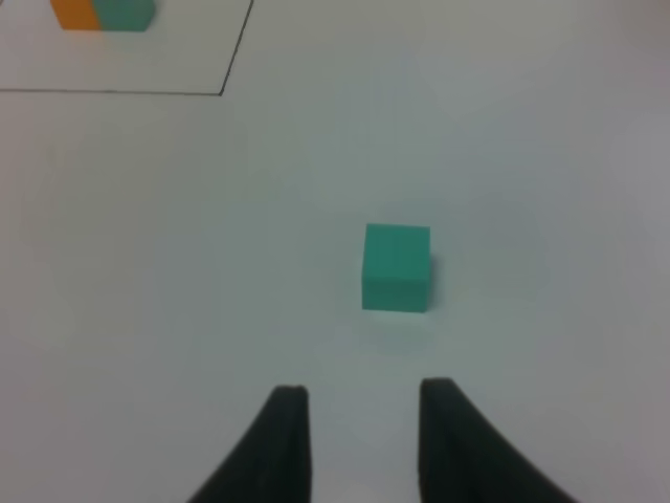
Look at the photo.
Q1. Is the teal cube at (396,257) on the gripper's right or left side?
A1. right

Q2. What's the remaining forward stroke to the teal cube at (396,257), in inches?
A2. 9.9 in

